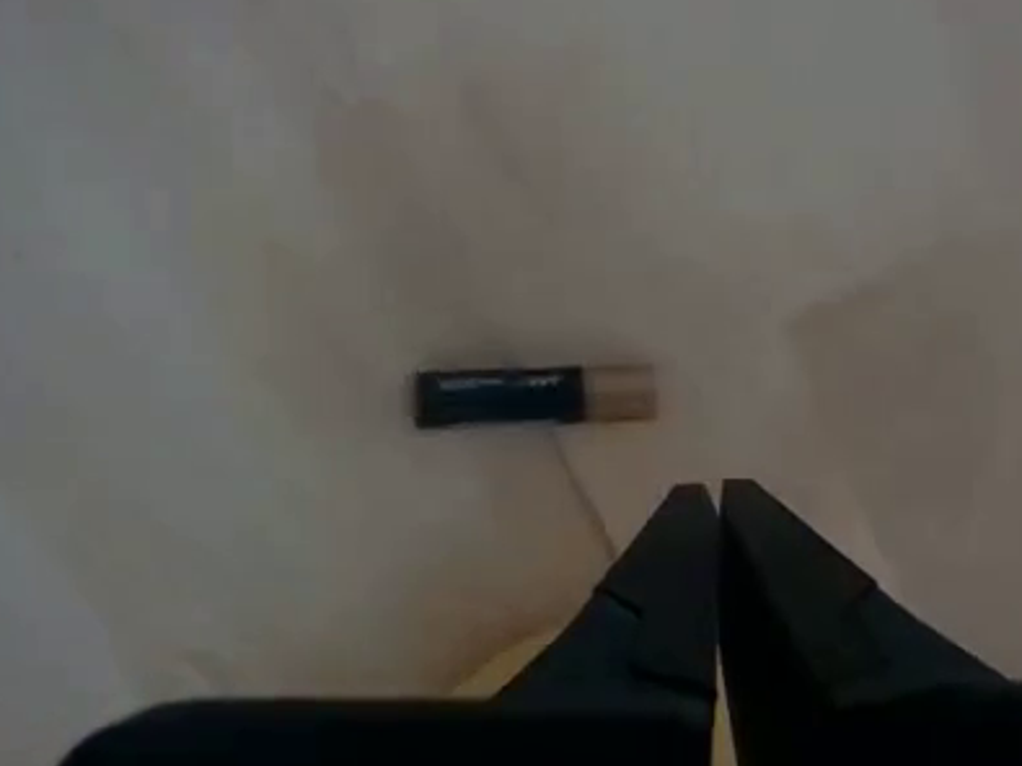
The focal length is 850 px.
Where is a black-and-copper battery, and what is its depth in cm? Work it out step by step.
Position in the image: (482, 394)
Opposite edges: (414, 400), (655, 393)
Span in the image = sqrt((655 - 414)^2 + (400 - 393)^2) = 241 px
Real span: about 4.3 cm
Distance from the camera = focal length * real span / span in the image = 850 * 4.3 / 241 = 15.2 cm
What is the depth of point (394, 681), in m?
0.16
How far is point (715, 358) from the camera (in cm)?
15.5
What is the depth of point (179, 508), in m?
0.15
